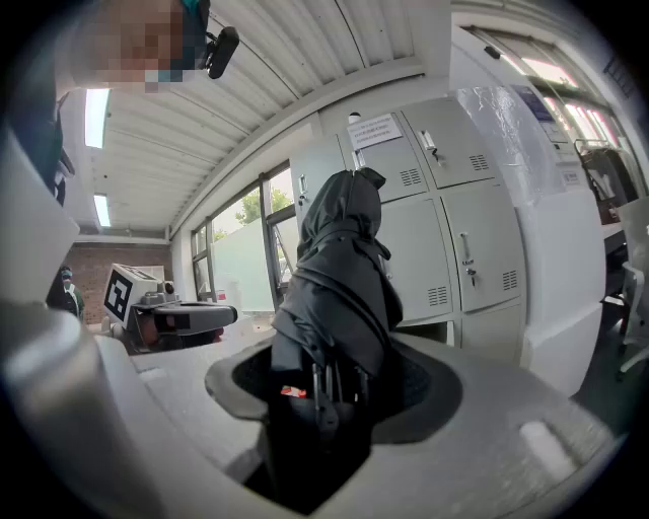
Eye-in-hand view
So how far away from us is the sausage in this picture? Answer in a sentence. I can't spot any sausage.
How far away from the viewer does the umbrella sit? Answer in a sentence. It's roughly 0.093 m from the lens.
